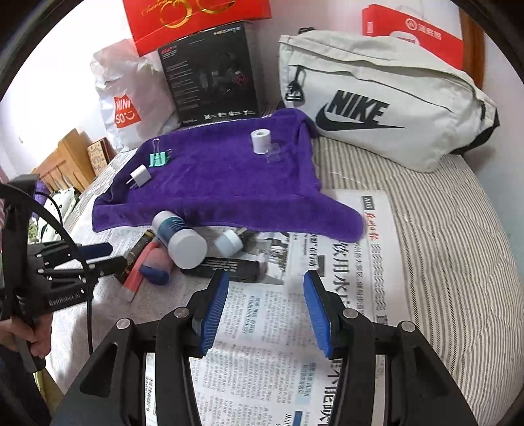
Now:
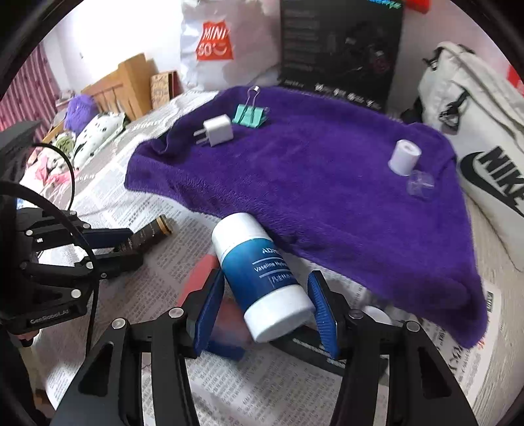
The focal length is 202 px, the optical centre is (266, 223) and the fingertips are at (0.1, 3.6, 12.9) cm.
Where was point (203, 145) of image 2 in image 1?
[134, 189]
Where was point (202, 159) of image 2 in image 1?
[136, 197]
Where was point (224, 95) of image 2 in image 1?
[140, 150]
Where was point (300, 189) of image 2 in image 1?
[193, 191]
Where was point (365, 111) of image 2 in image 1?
[233, 122]
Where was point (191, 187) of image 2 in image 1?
[131, 211]
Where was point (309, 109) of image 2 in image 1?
[197, 138]
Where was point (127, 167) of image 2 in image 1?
[92, 218]
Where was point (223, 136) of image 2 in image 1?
[144, 178]
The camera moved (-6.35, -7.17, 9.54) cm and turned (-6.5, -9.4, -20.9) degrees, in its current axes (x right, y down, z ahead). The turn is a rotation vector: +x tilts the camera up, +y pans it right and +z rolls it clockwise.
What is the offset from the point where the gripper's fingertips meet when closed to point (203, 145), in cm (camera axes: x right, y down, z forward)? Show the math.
In image 1: (134, 189)
Lens distortion: too large to triangulate
Depth ≈ 22.6 cm
Right of the camera ≈ -7.7 cm
Down from the camera ≈ -9.5 cm
From the fingertips = (right, down, depth) − fingertips = (-7.7, -9.5, 22.6) − (0.1, 3.6, 12.9) = (-7.8, -13.1, 9.7) cm
Between the fingers? no
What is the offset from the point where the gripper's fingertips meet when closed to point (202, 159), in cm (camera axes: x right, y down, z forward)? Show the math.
In image 1: (136, 197)
Lens distortion: too large to triangulate
Depth ≈ 21.1 cm
Right of the camera ≈ -7.1 cm
Down from the camera ≈ -7.1 cm
From the fingertips = (right, down, depth) − fingertips = (-7.1, -7.1, 21.1) − (0.1, 3.6, 12.9) = (-7.2, -10.7, 8.2) cm
Between the fingers? no
